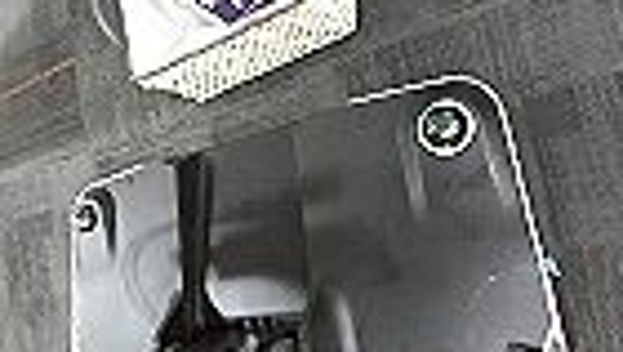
3D dist the point at (318, 282) to the basket located at (282, 33) (cm): 41.9
3D dist the point at (246, 309) to the point at (318, 104) (cm): 40.4
3D dist the point at (220, 158) to the point at (358, 11) (cm): 37.8
